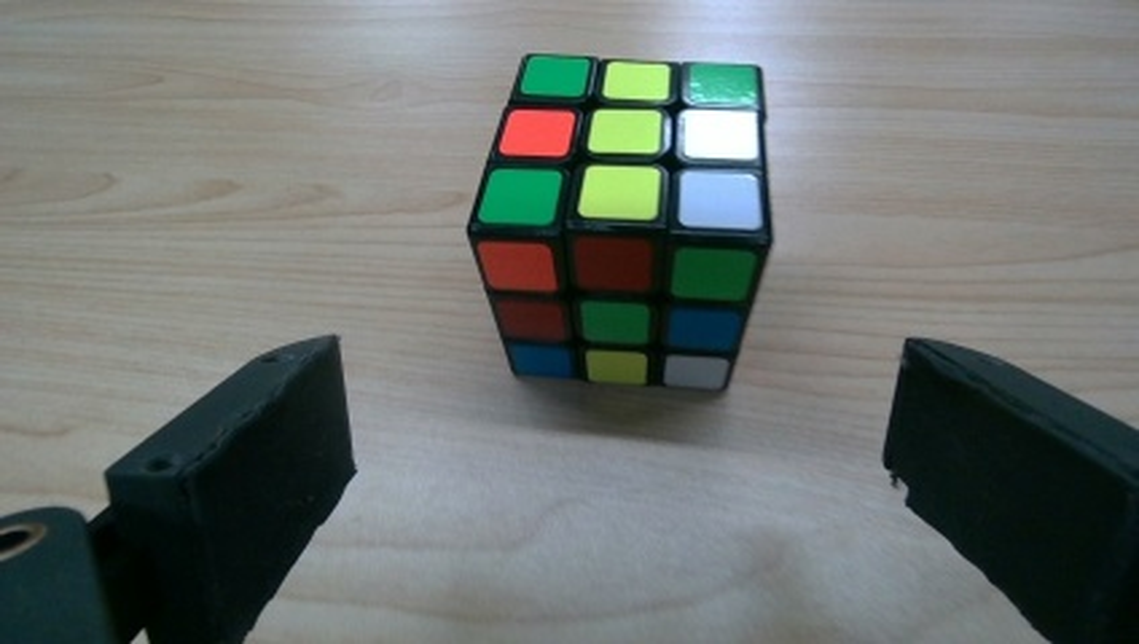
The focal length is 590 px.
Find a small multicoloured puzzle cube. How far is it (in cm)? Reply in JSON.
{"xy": [619, 224], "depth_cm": 10.9}
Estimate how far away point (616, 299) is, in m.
0.12
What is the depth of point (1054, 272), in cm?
16.1
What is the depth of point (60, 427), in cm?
15.6
